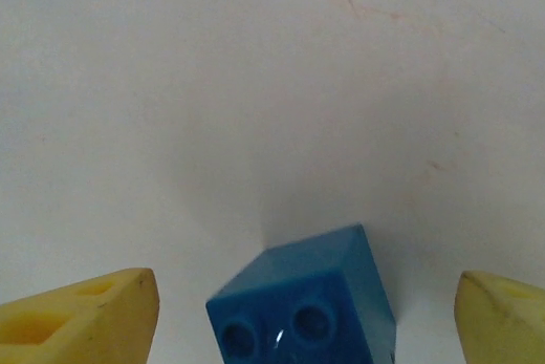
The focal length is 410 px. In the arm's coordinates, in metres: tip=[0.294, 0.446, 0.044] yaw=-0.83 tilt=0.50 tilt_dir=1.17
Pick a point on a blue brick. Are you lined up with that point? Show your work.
Blue brick: at (304, 321)
Spot straight below the gripper: (307, 290)
Offset right in the picture ~ 0.002 m
Offset up in the picture ~ -0.002 m
Picture right, in the arm's axes = (cos(yaw), sin(yaw)) = (cos(-0.83), sin(-0.83)) = (0.675, -0.738)
Picture up, in the arm's axes = (-sin(yaw), cos(yaw)) = (0.738, 0.675)
Move = offset right * picture right + offset up * picture up = 0.002 * (0.675, -0.738) + (-0.002) * (0.738, 0.675) = (0.000, -0.003) m
Target = tip + move = (0.294, 0.446) + (0.000, -0.003) = (0.294, 0.443) m
Distance to move = sqrt(0.000**2 + (-0.003)**2) = 0.003 m
Lined up (within 0.02 m)? 0.003 < 0.02, so yes
